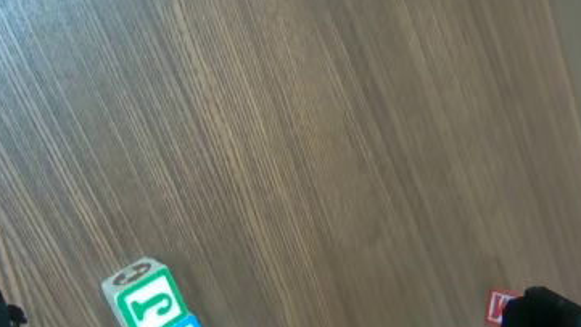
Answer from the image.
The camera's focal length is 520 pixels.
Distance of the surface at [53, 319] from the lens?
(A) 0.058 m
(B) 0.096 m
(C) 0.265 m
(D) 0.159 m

(C)

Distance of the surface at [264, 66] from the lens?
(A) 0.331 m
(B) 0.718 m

(A)

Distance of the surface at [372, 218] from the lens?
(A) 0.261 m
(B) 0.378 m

(B)

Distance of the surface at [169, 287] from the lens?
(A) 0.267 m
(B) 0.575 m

(A)

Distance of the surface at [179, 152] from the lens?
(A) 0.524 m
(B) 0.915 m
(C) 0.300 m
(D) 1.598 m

(C)

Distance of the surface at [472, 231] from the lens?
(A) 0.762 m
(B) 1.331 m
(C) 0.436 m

(C)

